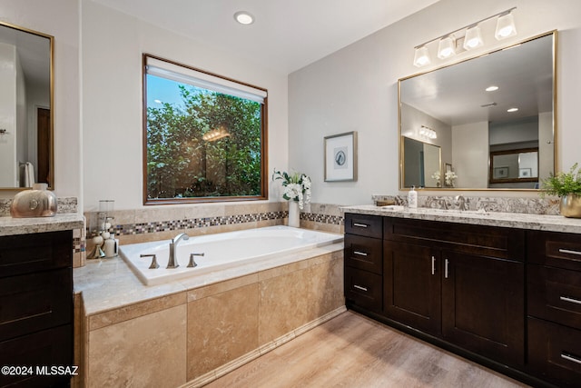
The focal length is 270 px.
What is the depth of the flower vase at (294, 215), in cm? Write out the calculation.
Endpoints: (294, 200), (293, 227)
Actual size ≈ 34.9 cm
Apparent size = √((294 - 293)² + (227 - 200)²) = 27 px
Distance from the camera = focal length × actual size / apparent size = 270 × 34.9 / 27 = 349.0 cm
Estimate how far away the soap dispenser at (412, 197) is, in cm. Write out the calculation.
Endpoints: (412, 186), (412, 208)
Actual size ≈ 19.2 cm
Apparent size = 208 - 186 = 22 px
Distance from the camera = focal length × actual size / apparent size = 270 × 19.2 / 22 = 235.6 cm
